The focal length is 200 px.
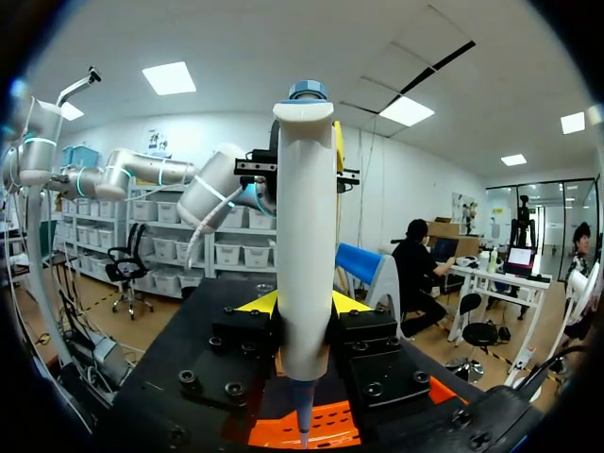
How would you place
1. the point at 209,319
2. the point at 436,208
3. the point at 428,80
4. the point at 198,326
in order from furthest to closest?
the point at 436,208 → the point at 428,80 → the point at 209,319 → the point at 198,326

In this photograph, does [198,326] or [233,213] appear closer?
[198,326]

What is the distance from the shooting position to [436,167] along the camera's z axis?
339.4 cm

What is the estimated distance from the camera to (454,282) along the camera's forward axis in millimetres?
2611

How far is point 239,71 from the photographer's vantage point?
163.1 centimetres

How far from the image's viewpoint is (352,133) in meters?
2.939

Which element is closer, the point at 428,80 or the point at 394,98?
the point at 428,80

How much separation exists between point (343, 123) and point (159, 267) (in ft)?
11.114

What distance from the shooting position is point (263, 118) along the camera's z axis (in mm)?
2613

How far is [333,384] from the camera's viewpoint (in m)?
0.303

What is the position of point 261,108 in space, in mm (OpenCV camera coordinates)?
(-625, -1596, 2465)

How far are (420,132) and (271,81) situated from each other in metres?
2.442

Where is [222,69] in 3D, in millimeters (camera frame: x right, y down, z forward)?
(-903, -1631, 1550)

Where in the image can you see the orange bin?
(349, 426)

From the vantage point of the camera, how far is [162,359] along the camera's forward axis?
27.9 cm

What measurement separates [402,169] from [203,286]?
11.298 feet

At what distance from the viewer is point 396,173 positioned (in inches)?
123.31

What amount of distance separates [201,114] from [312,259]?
3.226 m
